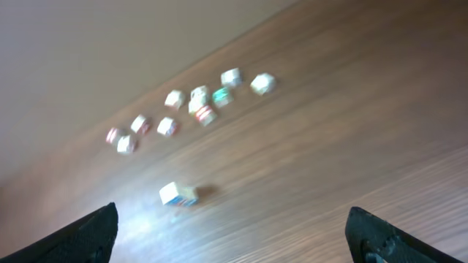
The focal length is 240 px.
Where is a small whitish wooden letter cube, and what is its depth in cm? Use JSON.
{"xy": [231, 80], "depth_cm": 60.5}
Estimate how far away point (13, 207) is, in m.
0.75
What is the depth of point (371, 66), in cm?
52.0
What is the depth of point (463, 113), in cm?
43.0
